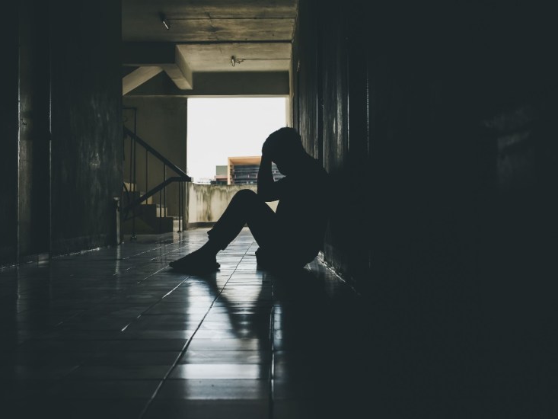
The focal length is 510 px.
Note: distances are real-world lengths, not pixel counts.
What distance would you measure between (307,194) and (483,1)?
2580 millimetres

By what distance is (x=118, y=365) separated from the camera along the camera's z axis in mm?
1654

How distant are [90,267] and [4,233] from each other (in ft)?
2.70

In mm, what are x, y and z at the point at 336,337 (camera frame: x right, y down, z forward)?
(225, 504, 2035)

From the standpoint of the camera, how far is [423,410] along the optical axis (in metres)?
1.29

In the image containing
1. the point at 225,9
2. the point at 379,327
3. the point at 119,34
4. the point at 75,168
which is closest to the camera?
the point at 379,327

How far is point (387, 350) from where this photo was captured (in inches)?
71.5

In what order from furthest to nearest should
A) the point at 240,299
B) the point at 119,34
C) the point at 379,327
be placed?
1. the point at 119,34
2. the point at 240,299
3. the point at 379,327

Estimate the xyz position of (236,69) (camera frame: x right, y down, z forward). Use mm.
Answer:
(-1241, -4059, 14904)

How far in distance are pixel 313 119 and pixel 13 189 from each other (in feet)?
10.9

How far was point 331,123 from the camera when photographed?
4403 mm

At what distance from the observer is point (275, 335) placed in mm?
2076

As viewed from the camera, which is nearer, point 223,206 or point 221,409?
point 221,409

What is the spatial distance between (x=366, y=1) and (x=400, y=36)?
797 mm

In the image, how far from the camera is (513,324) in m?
1.14

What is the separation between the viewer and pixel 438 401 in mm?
1334

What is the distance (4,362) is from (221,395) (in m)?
0.80

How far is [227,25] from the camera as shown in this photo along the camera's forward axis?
11.3 m

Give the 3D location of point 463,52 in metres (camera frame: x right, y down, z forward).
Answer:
(0.51, -0.43, 1.43)

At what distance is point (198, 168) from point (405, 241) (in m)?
14.2

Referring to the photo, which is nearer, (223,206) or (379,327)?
(379,327)

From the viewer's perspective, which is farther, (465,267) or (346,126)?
(346,126)

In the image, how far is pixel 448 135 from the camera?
1.59 metres
